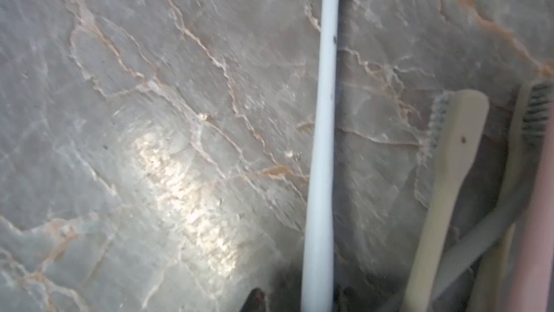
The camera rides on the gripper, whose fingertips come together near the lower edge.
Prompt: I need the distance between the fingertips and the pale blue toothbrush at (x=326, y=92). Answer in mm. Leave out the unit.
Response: 67

